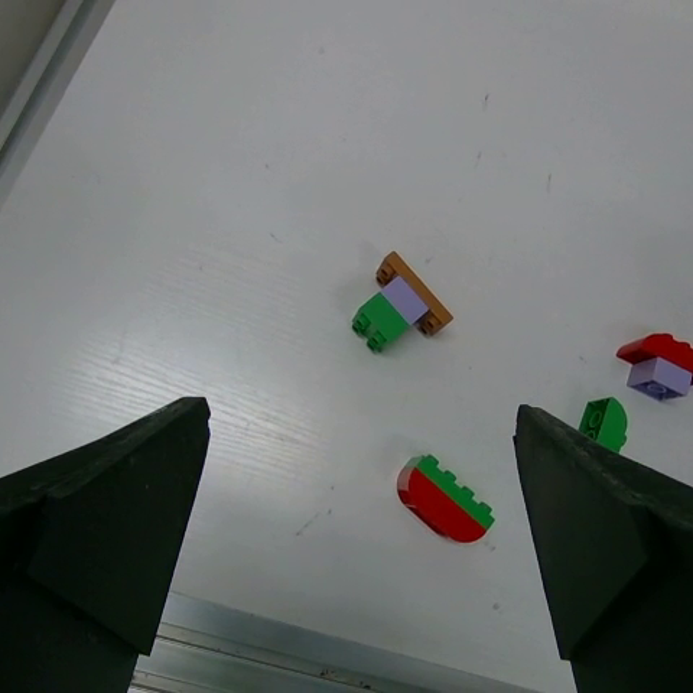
Q: If the camera image were mistakenly flipped horizontally, would the green lego @ column 604, row 422 appear to the left or right of the gripper?
A: left
Q: Should a planner that only sees the right half of the picture be able to grasp the purple brick @ column 659, row 378?
A: yes
Q: Would a sideways shift to the camera's right take the gripper toward or away from the red lego @ column 659, row 345?
A: toward
